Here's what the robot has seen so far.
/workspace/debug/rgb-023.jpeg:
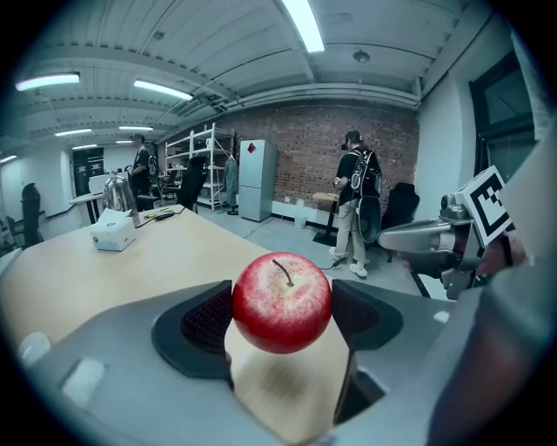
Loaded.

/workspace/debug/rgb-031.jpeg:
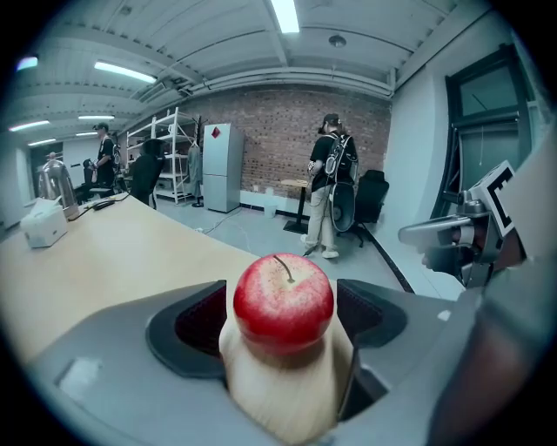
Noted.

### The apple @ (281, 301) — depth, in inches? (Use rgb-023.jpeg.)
approx. 2.4 in

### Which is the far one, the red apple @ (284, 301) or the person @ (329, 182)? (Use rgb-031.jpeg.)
the person

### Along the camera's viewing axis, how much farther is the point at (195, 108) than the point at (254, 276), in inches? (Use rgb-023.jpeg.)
approx. 88.5 in

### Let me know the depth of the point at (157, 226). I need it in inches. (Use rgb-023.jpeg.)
approx. 16.1 in

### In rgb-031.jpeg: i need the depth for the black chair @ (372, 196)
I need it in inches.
approx. 74.5 in

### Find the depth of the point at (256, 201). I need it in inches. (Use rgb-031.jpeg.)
approx. 103.0 in

